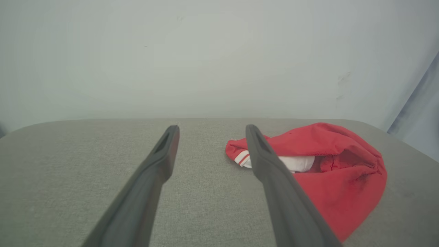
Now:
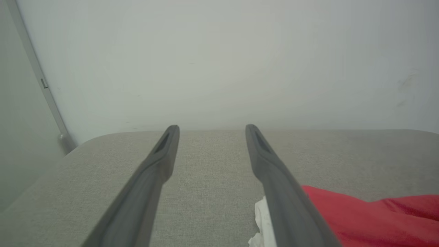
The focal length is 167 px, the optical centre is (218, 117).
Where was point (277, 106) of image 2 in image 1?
[234, 96]
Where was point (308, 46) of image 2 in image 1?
[263, 39]
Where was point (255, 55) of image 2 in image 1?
[213, 43]
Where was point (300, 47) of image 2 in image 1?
[256, 39]
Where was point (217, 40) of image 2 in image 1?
[172, 23]
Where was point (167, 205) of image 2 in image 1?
[102, 196]
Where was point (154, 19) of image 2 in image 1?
out of view
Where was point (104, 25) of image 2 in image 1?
out of view
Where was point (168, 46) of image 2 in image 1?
[117, 25]
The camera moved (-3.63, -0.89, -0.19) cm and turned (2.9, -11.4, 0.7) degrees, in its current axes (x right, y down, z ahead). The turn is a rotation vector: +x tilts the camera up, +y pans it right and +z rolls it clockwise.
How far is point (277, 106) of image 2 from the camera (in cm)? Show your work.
Same point in image 1: (234, 96)
Lens distortion: small
Without the rotation = (234, 96) rotated by (-2.9, 11.4, -0.7) degrees = (268, 103)
Parallax in x = 268 - 277 = -9 px, too small to triangulate
Depth ~ 65.3 cm
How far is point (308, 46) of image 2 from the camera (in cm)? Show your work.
Same point in image 1: (263, 39)
Lens distortion: small
Without the rotation = (263, 39) rotated by (-2.9, 11.4, -0.7) degrees = (299, 43)
Parallax in x = 299 - 308 = -9 px, too small to triangulate
Depth ~ 56.4 cm
